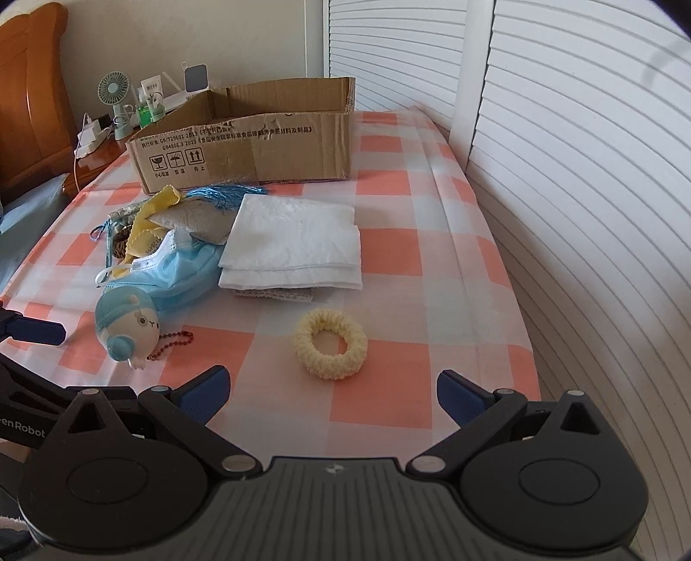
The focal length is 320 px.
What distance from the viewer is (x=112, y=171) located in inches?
16.02

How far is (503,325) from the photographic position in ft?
0.663

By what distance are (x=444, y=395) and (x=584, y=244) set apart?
0.284 meters

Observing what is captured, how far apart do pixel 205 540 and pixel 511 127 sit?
443 millimetres

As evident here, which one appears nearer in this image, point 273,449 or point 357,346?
point 273,449

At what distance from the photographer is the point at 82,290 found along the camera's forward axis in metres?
0.239

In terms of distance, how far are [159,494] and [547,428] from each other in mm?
85

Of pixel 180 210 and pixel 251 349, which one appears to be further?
pixel 180 210

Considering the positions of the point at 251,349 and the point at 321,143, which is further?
the point at 321,143

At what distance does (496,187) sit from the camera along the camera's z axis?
382mm

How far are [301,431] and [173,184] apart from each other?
1.029ft

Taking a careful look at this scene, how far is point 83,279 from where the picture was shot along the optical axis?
0.249 m

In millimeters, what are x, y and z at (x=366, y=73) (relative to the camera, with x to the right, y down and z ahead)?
(83, -578, 683)

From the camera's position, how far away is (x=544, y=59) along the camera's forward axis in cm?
21.9

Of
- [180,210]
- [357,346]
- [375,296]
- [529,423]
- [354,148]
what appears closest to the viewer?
[529,423]

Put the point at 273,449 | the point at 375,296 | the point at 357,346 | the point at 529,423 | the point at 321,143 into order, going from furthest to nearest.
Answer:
the point at 321,143 → the point at 375,296 → the point at 357,346 → the point at 273,449 → the point at 529,423

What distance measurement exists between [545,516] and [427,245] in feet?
0.787

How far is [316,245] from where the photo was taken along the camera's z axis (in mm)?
223

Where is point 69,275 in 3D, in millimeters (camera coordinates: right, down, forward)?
(-283, -23, 256)

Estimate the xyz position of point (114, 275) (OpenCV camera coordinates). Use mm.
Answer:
(-201, -19, 245)

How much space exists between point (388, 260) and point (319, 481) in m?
0.208

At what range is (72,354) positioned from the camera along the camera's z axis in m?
0.191

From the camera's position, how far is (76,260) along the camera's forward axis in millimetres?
270
